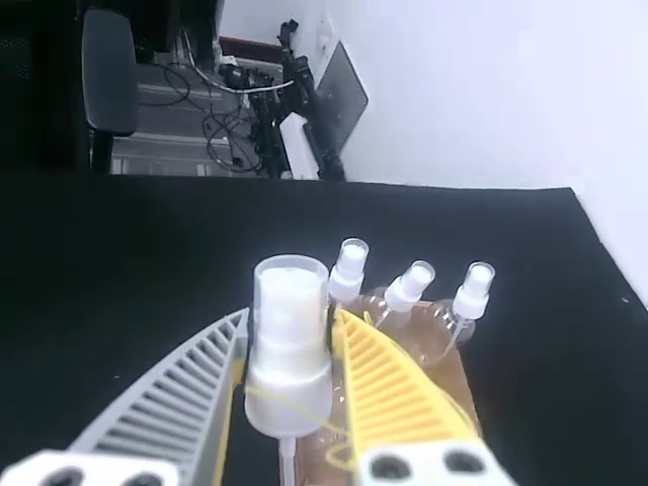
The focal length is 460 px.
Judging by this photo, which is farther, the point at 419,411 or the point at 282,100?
the point at 282,100

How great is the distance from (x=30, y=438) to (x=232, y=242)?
23.1 cm

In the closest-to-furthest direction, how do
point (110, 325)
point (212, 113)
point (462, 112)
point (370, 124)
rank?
point (110, 325) → point (462, 112) → point (370, 124) → point (212, 113)

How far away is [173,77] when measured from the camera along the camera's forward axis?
5.648ft

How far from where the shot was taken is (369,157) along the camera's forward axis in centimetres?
128.9

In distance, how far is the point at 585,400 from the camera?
487mm

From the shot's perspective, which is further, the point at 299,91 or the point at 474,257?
the point at 299,91

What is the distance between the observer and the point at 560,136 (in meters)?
0.74

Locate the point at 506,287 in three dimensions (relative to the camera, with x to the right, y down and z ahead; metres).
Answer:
(0.233, 0.060, 0.550)

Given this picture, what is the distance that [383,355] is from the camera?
0.361 feet

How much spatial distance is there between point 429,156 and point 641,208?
1.564 feet

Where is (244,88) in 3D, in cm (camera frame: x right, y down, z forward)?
(-25.7, -56.6, 176.3)

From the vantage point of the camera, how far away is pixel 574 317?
1.817ft

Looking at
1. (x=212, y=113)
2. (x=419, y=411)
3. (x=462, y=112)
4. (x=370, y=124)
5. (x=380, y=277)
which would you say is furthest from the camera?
(x=212, y=113)

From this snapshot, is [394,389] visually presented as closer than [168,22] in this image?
Yes

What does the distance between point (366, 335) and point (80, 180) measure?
16.79 inches

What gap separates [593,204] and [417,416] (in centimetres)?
72.6

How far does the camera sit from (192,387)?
0.306 feet

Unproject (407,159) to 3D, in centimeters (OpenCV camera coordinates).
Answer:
(23.4, -18.8, 112.4)

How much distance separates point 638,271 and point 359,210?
0.40 metres

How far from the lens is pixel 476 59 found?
0.90 meters

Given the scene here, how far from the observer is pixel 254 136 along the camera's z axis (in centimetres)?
166.6

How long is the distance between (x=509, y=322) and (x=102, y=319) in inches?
16.54
